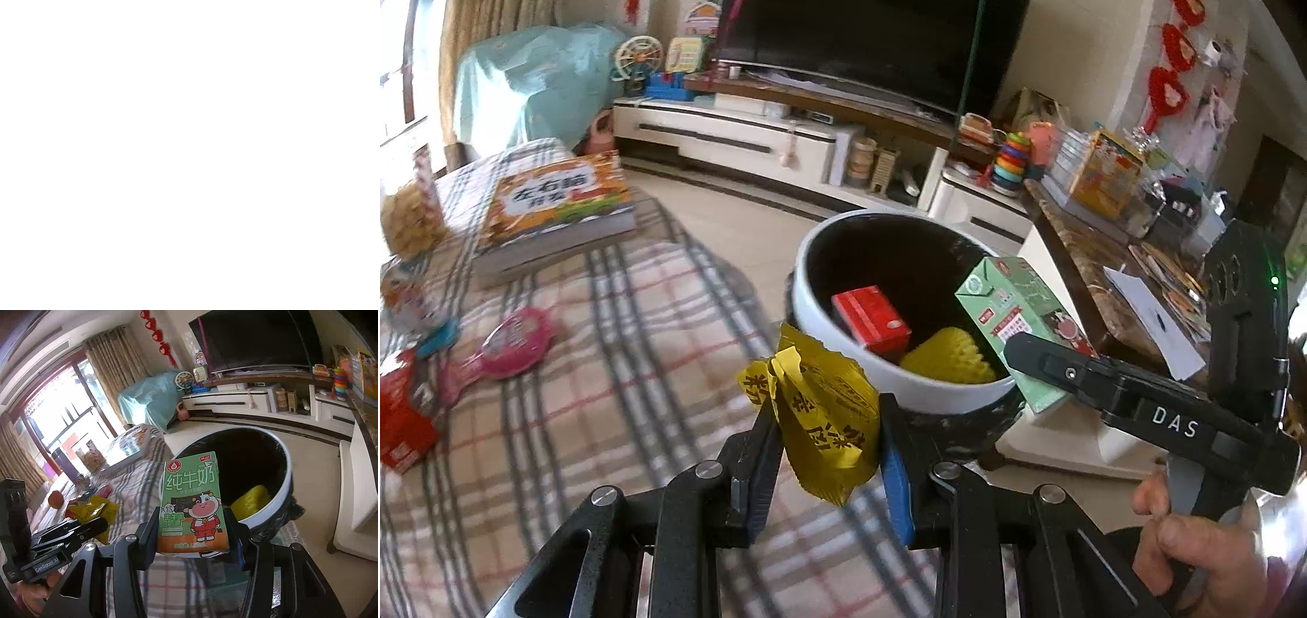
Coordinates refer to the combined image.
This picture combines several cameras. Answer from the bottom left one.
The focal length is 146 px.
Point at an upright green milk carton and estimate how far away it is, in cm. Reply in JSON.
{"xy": [192, 507], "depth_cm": 9.8}
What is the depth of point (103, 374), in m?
1.709
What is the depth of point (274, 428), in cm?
105.4
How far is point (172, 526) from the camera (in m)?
0.093
